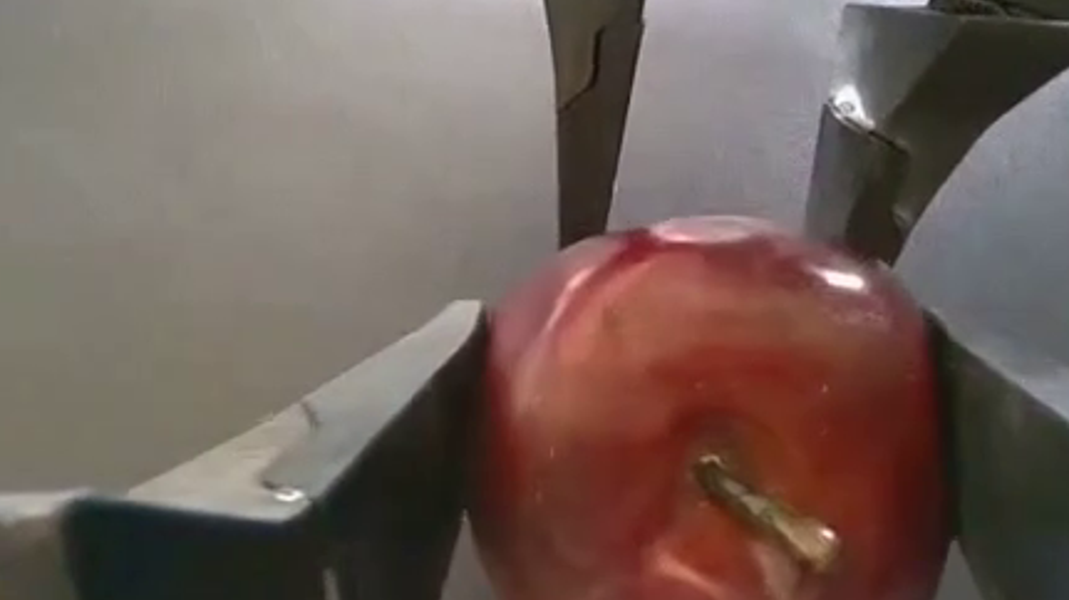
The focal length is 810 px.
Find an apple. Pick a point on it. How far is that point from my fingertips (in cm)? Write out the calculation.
Where the fingertips would meet: at (711, 342), depth ≈ 11.0 cm
Apple: at (710, 504), depth ≈ 8.4 cm
Ahead = object depth - fingertip depth = 8.4 - 11.0 = -2.6 cm
Right of the fingertips ≈ -0.2 cm
Down from the fingertips ≈ 1.3 cm
Straight-line distance = sqrt(ahead^2 + right^2 + down^2) = sqrt((-2.6)^2 + (-0.2)^2 + 1.3^2) = 2.9 cm
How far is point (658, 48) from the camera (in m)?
0.209
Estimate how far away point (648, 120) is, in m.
0.196
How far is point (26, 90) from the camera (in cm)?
18.5
